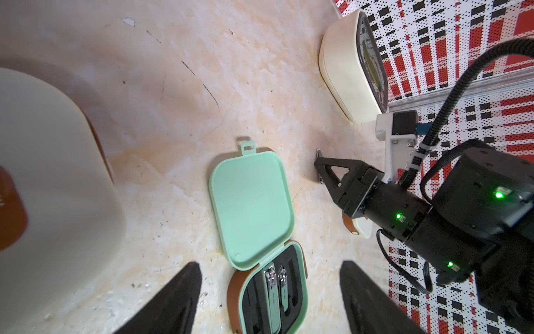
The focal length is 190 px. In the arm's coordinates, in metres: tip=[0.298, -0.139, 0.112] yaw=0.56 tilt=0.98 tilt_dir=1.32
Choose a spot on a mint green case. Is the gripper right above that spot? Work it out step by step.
Mint green case: pixel (251, 202)
Where the gripper would land: (186, 239)
Gap right in the picture ≈ 0.069 m
Gap up in the picture ≈ 0.027 m
Picture right, in the arm's axes = (cos(yaw), sin(yaw)) = (cos(0.56), sin(0.56)) = (0.847, 0.531)
Picture up, in the arm's axes = (-sin(yaw), cos(yaw)) = (-0.531, 0.847)
Move = gap right * picture right + gap up * picture up = 0.069 * (0.847, 0.531) + 0.027 * (-0.531, 0.847) = (0.044, 0.060) m
Target = tip + move = (0.298, -0.139) + (0.044, 0.060) = (0.342, -0.079) m
Distance to move = sqrt(0.044^2 + 0.060^2) = 0.074 m
Lined up (within 0.02 m)? 0.074 >= 0.02, so no
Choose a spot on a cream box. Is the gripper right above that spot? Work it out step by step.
Cream box: pixel (344, 66)
Where the gripper would land: (186, 239)
Gap right in the picture ≈ 0.223 m
Gap up in the picture ≈ 0.232 m
Picture right, in the arm's axes = (cos(yaw), sin(yaw)) = (cos(0.56), sin(0.56)) = (0.847, 0.531)
Picture up, in the arm's axes = (-sin(yaw), cos(yaw)) = (-0.531, 0.847)
Move = gap right * picture right + gap up * picture up = 0.223 * (0.847, 0.531) + 0.232 * (-0.531, 0.847) = (0.066, 0.315) m
Target = tip + move = (0.298, -0.139) + (0.066, 0.315) = (0.364, 0.176) m
Distance to move = sqrt(0.066^2 + 0.315^2) = 0.322 m
Lined up (within 0.02 m)? 0.322 >= 0.02, so no
